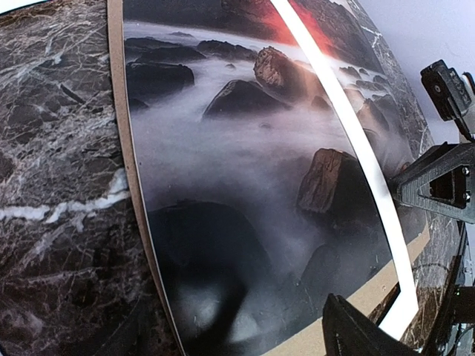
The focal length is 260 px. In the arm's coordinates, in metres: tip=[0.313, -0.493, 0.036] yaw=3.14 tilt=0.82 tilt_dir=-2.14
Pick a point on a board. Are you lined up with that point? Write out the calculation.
Board: pixel (257, 214)
Spot straight below the gripper: (216, 304)
Gap right in the image ≈ 0.024 m
Gap up in the image ≈ 0.043 m
Image right, in the arm's axes = (cos(yaw), sin(yaw)) = (cos(3.14), sin(3.14)) = (-1.000, 0.002)
Image up, in the arm's axes = (-sin(yaw), cos(yaw)) = (-0.002, -1.000)
Move = gap right × image right + gap up × image up = 0.024 × (-1.000, 0.002) + 0.043 × (-0.002, -1.000) = (-0.024, -0.043) m
New position = tip + move = (0.313, -0.493) + (-0.024, -0.043) = (0.289, -0.536) m
Distance to move = √((-0.024)² + (-0.043)²) = 0.049 m
Lined up (within 0.02 m)? 0.049 ≥ 0.02, so no
